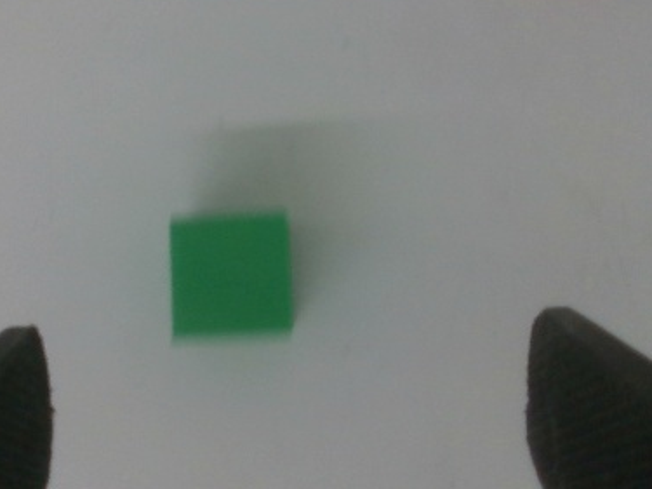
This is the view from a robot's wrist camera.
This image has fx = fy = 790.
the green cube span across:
5 cm
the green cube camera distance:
32 cm
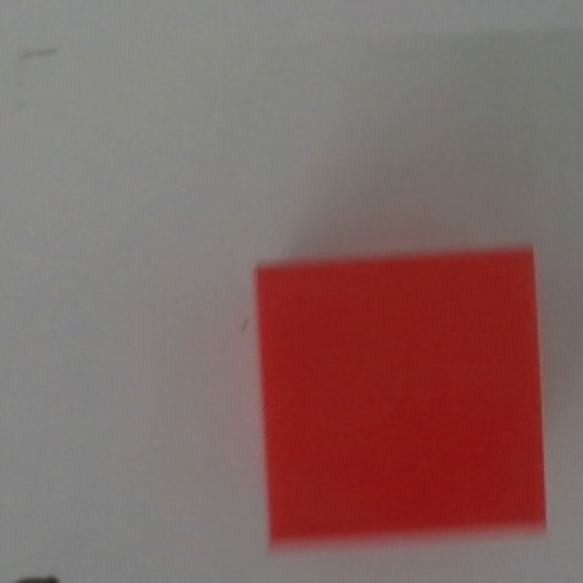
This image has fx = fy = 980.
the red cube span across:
5 cm
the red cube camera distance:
17 cm
